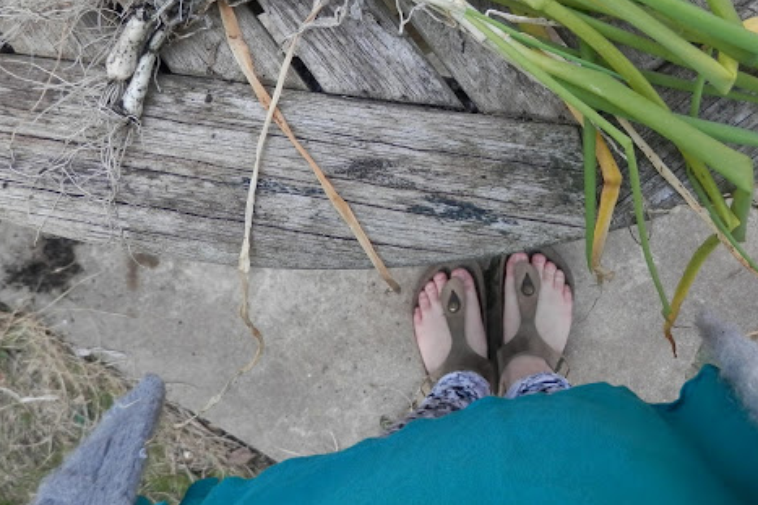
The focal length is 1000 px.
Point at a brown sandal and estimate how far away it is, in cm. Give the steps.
Position in the image: (528, 317)
Opposite edges: (528, 354), (533, 252)
Size in pixels = sqrt((533 - 528)^2 + (354 - 252)^2) = 102 px
True size ≈ 17.0 cm
Depth = focal length * true size / size in pixels = 1000 * 17.0 / 102 = 166.7 cm
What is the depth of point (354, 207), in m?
1.176
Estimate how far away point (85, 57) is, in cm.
118.6
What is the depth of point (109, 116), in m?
1.161
